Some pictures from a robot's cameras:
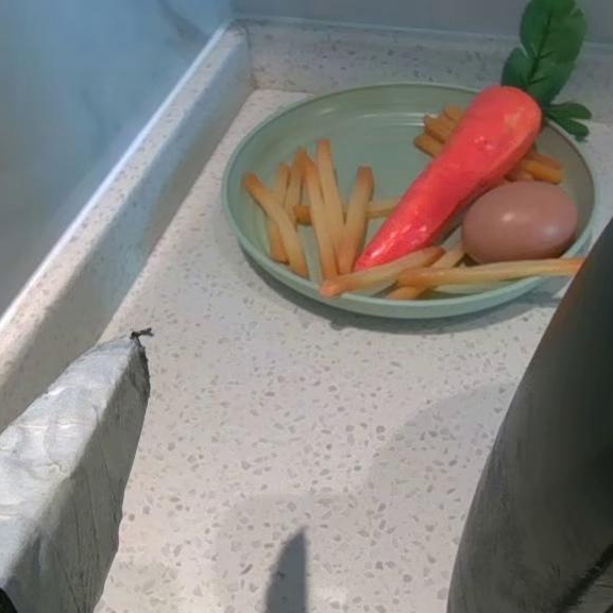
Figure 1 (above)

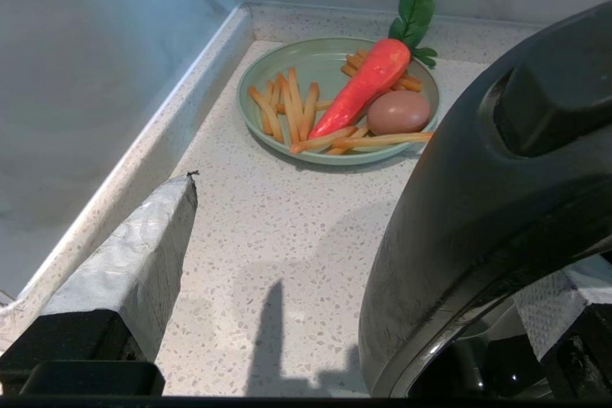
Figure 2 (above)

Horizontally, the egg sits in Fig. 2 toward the right.
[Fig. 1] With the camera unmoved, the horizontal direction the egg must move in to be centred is left.
